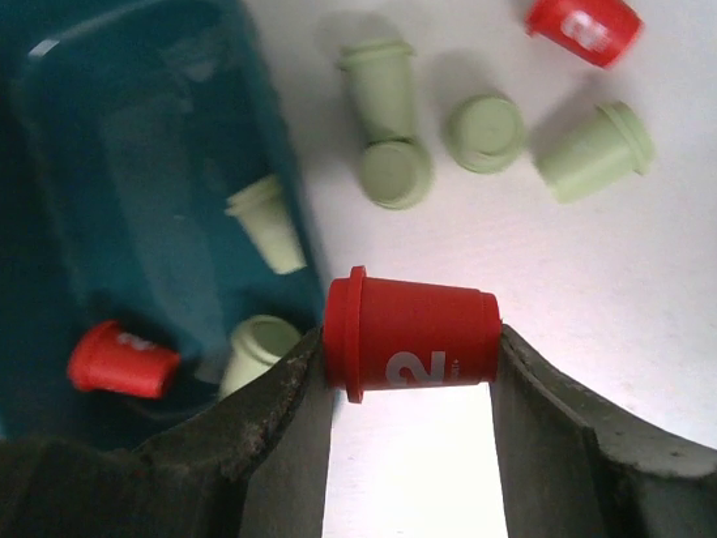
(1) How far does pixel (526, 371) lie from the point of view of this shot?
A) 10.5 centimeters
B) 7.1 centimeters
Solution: A)
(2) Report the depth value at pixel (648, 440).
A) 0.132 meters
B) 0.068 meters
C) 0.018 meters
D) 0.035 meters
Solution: B)
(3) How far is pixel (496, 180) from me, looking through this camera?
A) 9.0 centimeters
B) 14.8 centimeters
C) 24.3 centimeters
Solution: C)
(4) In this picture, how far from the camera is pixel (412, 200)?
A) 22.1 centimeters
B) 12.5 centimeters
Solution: A)
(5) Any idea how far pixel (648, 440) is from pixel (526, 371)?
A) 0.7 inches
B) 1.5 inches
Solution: B)
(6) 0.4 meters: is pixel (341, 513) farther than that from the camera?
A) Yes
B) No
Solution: B)
